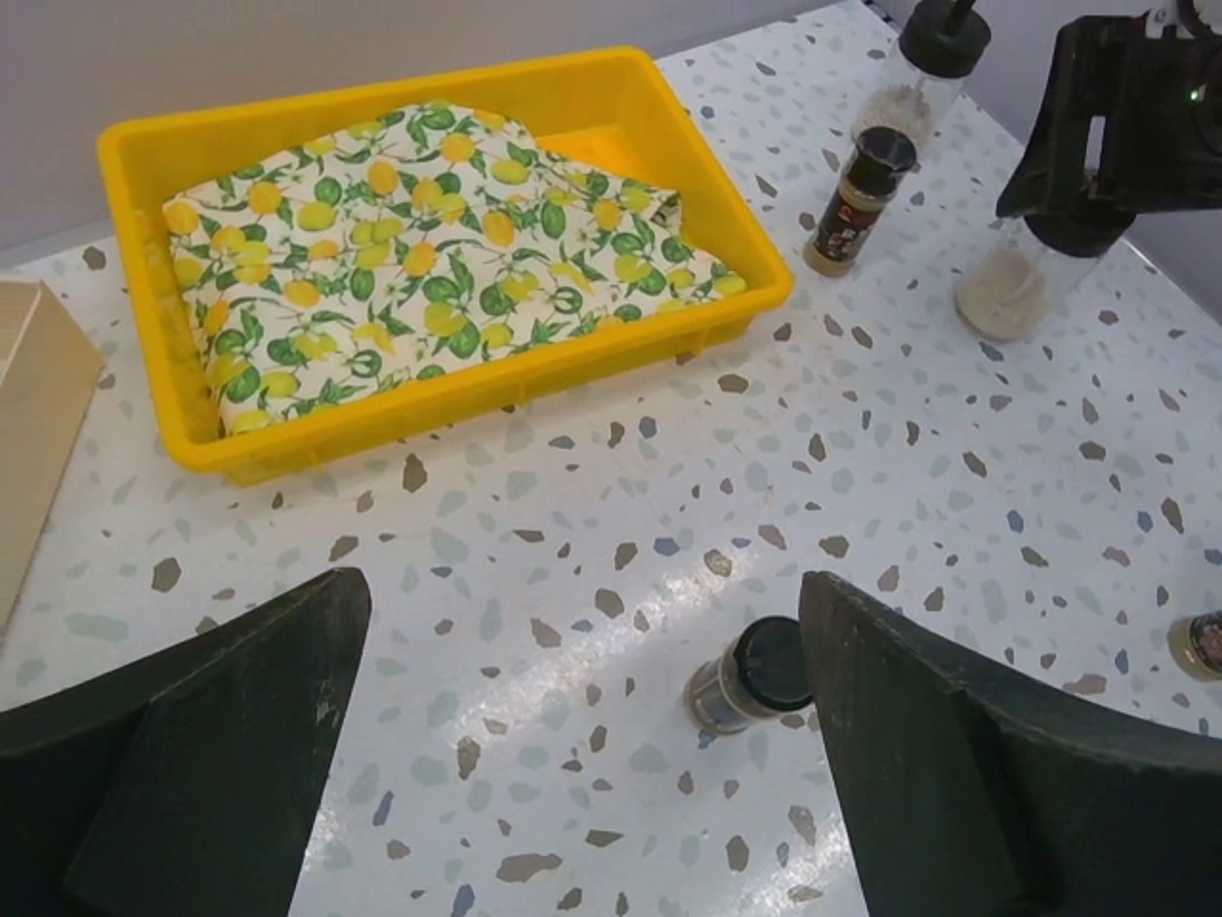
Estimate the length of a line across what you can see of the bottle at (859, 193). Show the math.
Real size ≈ 11.0 cm
Edges: (813, 268), (898, 132)
Size in pixels = √((898 - 813)² + (268 - 132)²) = 160 px
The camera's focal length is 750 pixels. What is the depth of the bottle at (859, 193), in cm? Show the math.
Distance from the camera = focal length × real size / size in pixels = 750 × 11.0 / 160 = 51.6 cm
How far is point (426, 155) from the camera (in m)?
0.469
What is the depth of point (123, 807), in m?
0.075
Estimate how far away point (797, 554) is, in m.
0.458
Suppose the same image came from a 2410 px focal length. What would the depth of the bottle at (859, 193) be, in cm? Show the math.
Distance from the camera = focal length × real size / size in pixels = 2410 × 11.0 / 160 = 165.7 cm
